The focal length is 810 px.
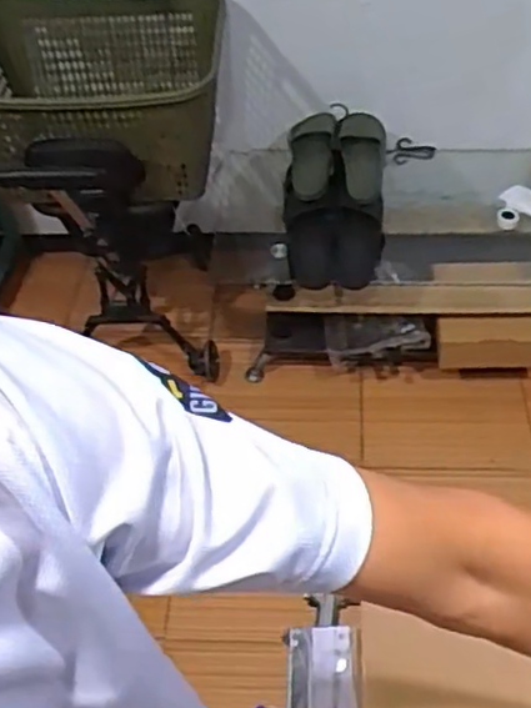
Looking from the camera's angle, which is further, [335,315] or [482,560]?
[335,315]

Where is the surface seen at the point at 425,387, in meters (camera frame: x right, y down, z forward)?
(0.395, 0.082, 1.998)

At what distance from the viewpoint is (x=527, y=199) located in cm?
186.4

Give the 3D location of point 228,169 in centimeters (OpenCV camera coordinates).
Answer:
(-9.9, -48.8, 211.8)

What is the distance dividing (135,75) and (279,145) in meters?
0.386

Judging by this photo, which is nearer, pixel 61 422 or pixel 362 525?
pixel 61 422

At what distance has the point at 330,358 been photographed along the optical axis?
1.936 m

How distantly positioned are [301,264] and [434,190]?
41.2cm

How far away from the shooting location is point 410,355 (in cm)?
190.3

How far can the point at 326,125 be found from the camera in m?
1.783

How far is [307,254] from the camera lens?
1.777 metres

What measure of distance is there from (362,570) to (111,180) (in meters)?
1.409

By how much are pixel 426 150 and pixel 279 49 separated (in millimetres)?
463

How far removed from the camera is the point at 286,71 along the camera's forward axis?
1864mm

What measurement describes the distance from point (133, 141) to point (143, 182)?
0.332 ft

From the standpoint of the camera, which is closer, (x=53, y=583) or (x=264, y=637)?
(x=53, y=583)

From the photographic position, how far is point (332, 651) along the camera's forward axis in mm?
611

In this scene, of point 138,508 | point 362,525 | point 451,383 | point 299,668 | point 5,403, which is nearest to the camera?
point 5,403

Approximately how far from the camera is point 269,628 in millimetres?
803

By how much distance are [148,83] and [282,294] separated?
1.924 ft

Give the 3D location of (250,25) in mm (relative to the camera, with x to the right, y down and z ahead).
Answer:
(-34, -739, 1779)

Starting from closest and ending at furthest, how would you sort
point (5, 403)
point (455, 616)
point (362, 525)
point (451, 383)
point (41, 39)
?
1. point (5, 403)
2. point (362, 525)
3. point (455, 616)
4. point (41, 39)
5. point (451, 383)

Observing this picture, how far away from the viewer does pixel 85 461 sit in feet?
0.949
